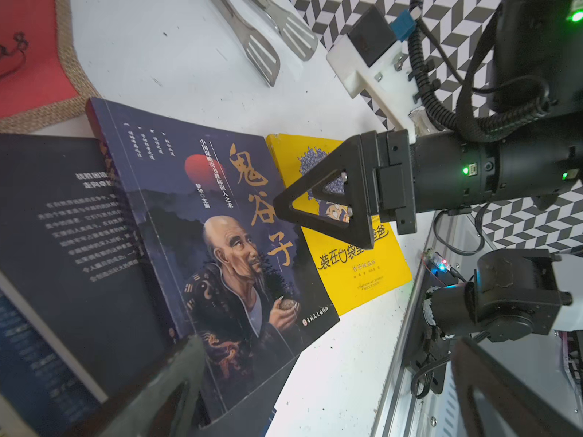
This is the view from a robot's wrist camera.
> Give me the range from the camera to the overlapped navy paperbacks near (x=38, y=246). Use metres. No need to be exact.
The overlapped navy paperbacks near (x=38, y=246) sits about 0.14 m away.
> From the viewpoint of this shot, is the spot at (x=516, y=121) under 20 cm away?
Yes
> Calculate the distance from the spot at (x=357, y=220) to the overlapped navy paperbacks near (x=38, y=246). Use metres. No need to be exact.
It's about 0.18 m.
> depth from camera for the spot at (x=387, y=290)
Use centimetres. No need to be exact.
31 cm or so.
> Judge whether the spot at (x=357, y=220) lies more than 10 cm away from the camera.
Yes
